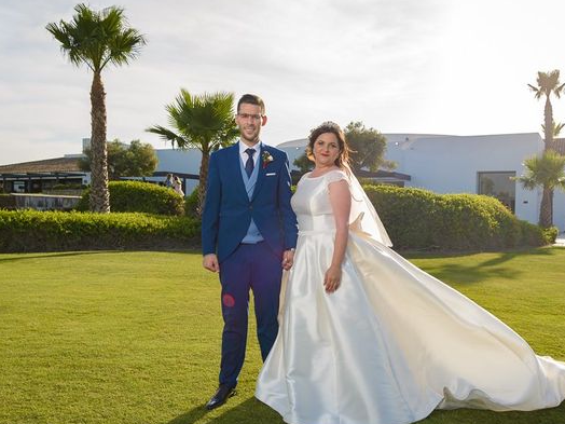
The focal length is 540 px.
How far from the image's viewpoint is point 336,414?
11.4ft

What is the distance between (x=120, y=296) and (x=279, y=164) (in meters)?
4.82

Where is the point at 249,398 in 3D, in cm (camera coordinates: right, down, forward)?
(-24, 139, 402)

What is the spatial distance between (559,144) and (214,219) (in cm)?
4643

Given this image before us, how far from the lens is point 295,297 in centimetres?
383

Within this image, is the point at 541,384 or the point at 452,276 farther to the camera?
the point at 452,276

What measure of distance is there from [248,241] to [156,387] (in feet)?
4.48

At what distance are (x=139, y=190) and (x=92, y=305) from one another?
14.0 metres

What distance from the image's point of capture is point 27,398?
395 cm

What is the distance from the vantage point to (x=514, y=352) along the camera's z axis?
12.5 feet

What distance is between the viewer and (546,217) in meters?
29.1

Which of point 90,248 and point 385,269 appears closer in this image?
point 385,269

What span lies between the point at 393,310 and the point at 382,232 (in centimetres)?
65

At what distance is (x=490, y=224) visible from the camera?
60.3 feet

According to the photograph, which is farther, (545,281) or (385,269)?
(545,281)

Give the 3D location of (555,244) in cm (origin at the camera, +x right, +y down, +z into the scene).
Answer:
(1207, 143, 2342)

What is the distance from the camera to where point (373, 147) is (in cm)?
3861

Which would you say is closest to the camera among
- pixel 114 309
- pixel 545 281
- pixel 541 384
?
pixel 541 384

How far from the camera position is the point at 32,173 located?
4037 centimetres

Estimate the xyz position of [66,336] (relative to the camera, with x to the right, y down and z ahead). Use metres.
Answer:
(-2.25, 1.29, 5.70)

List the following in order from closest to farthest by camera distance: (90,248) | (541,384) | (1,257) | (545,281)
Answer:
(541,384) → (545,281) → (1,257) → (90,248)

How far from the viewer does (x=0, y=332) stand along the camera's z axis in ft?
19.0

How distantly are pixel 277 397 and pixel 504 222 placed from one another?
1785 centimetres
